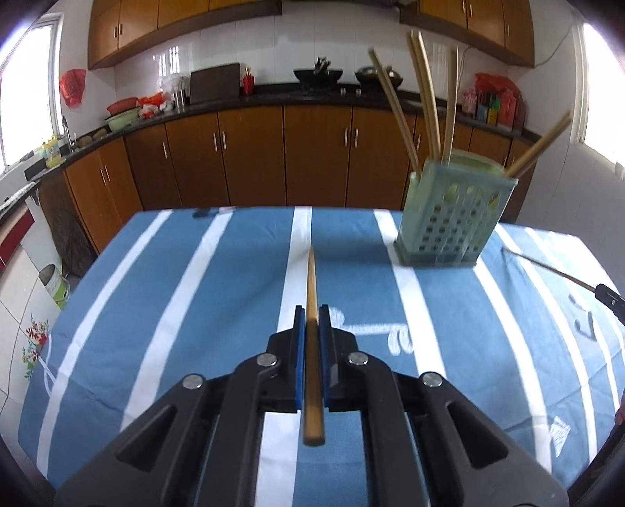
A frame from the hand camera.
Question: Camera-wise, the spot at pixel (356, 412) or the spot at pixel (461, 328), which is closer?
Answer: the spot at pixel (356, 412)

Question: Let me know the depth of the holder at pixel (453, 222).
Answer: about 25 centimetres

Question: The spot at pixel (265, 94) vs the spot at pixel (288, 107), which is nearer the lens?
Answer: the spot at pixel (288, 107)

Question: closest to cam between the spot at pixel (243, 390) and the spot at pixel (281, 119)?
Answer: the spot at pixel (243, 390)

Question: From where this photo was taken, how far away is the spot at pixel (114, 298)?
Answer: about 23 centimetres

